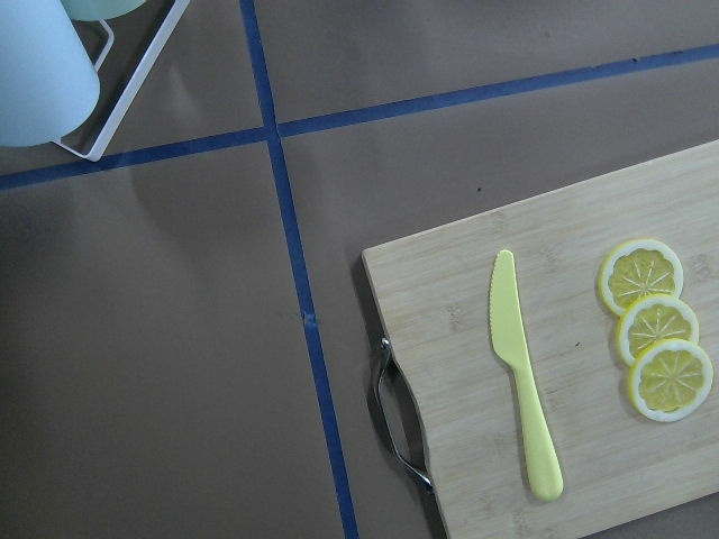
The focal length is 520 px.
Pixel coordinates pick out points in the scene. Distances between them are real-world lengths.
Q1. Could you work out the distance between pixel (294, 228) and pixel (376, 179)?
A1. I'd say 6.7 centimetres.

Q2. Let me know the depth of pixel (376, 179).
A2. 36.7 centimetres, roughly.

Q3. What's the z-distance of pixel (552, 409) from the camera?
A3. Approximately 36.1 centimetres.

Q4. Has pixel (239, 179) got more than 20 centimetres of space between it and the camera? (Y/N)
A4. Y

